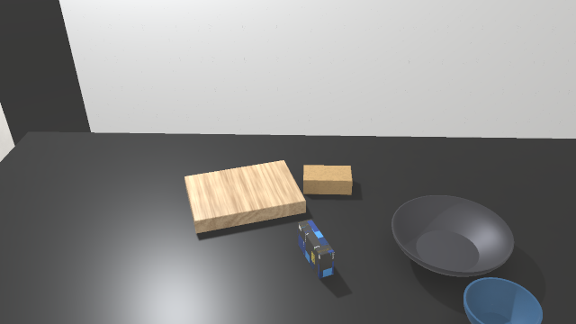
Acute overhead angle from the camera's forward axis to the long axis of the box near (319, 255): 22 deg
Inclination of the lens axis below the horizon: 33 deg
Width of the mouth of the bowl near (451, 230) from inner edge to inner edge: 6.3 inches
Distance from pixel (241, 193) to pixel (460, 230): 13.4 inches
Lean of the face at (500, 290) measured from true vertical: 22 deg
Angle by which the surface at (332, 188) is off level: 90 deg
